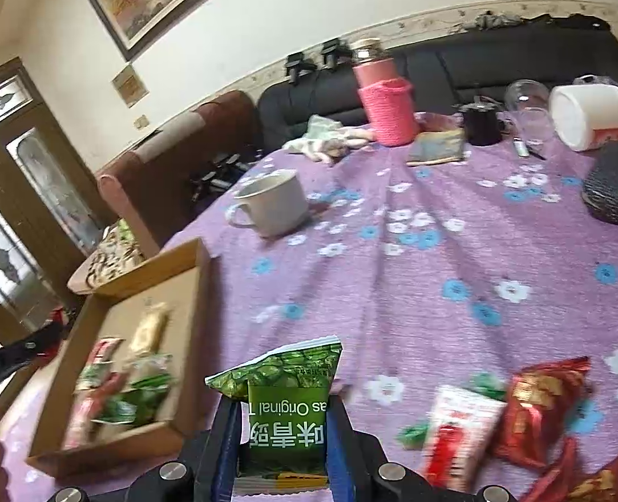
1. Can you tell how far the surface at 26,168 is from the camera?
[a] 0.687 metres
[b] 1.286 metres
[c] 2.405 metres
c
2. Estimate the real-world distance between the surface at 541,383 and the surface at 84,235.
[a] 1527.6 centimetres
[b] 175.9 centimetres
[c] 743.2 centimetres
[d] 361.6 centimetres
d
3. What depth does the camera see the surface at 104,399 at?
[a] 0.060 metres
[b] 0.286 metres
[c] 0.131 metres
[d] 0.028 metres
b
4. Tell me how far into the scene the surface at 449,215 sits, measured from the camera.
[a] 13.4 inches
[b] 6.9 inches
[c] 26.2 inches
a
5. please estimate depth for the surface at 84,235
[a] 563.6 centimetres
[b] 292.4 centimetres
b
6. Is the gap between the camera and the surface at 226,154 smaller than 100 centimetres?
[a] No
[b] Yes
a
